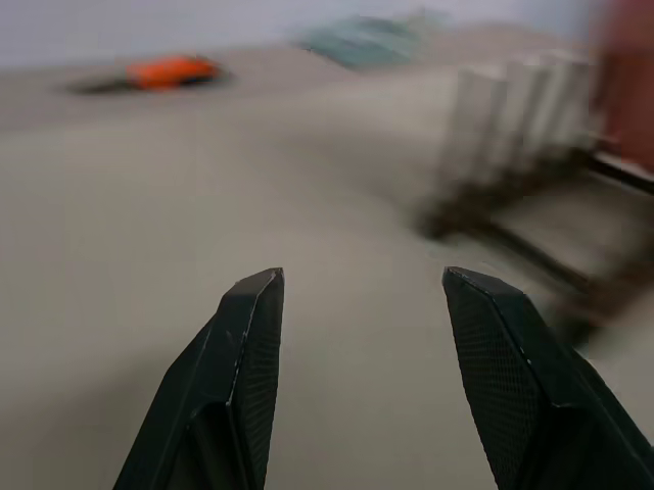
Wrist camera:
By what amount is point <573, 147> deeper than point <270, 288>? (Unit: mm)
228mm
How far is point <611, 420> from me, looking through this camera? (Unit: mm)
58mm
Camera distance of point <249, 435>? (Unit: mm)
66mm
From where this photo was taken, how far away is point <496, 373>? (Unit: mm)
73mm
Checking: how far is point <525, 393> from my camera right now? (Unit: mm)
64mm
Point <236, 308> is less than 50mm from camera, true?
No
